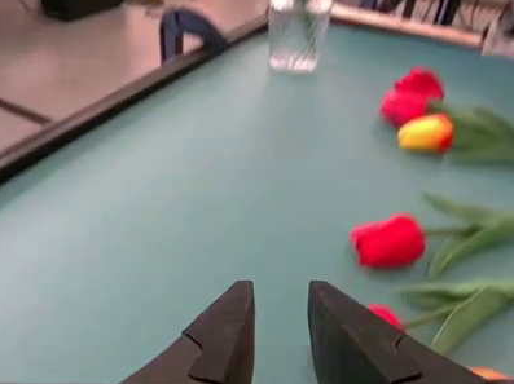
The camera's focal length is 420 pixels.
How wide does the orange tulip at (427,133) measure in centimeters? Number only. 3.2
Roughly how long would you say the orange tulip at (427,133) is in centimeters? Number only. 4.4
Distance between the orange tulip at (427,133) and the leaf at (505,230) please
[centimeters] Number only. 11.1
